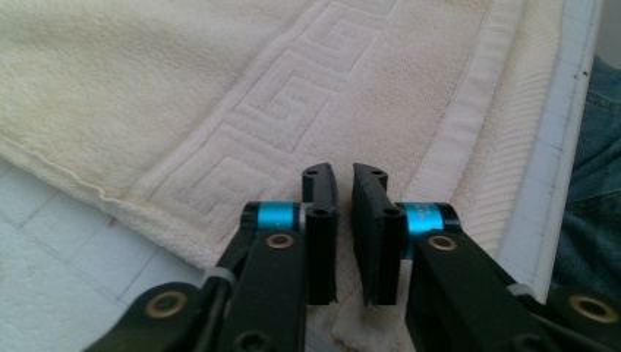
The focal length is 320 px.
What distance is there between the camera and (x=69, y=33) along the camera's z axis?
0.522 feet

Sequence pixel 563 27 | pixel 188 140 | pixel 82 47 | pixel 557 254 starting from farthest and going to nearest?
1. pixel 557 254
2. pixel 563 27
3. pixel 82 47
4. pixel 188 140

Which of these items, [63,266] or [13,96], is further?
[13,96]

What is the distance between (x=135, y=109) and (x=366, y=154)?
103mm

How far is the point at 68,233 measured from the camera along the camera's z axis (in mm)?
112

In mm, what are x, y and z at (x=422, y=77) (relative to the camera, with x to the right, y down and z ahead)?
(55, -48, 155)

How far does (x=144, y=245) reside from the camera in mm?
111

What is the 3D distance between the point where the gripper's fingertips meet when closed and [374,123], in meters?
0.044

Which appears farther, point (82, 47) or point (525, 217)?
point (82, 47)

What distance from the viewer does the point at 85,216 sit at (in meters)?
0.115

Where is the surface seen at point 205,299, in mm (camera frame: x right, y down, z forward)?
(-19, 23, 58)

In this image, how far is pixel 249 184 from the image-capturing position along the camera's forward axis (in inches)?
4.88

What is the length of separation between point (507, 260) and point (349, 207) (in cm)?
6.3

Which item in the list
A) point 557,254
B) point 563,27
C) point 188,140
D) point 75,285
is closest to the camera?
point 75,285

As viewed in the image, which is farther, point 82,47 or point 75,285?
point 82,47

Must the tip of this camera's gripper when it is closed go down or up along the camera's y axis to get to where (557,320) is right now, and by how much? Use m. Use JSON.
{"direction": "down", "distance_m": 0.018}

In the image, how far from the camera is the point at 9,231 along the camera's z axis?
11.2cm

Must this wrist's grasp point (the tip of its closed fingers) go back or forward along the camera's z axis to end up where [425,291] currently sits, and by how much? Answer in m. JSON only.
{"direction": "back", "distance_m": 0.047}

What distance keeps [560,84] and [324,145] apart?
0.410 ft

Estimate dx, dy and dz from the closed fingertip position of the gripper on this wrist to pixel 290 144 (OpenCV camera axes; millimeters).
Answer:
(-18, -21, 20)

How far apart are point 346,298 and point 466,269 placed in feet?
0.138

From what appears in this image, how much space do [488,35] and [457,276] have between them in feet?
0.529

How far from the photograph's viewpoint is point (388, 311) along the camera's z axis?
0.296ft

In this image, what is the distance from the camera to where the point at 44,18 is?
0.163m

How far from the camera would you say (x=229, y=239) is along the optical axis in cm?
11.3

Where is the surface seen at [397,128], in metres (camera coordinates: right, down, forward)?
(0.038, -0.021, 0.139)
